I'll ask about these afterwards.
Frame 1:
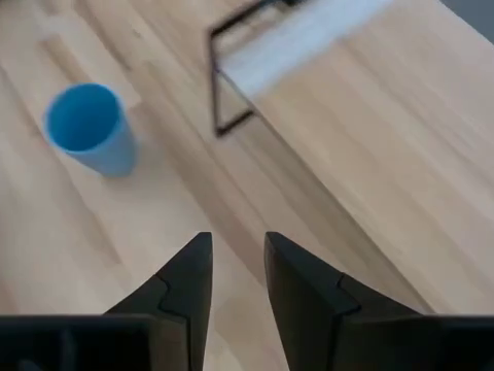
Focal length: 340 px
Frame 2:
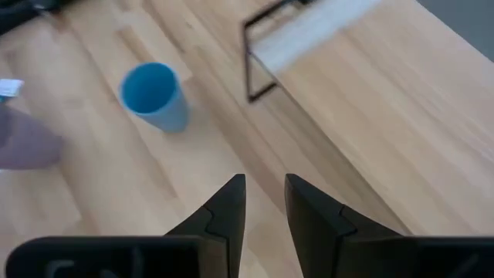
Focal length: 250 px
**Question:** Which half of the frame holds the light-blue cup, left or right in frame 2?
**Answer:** left

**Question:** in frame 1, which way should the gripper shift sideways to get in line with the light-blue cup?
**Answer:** left

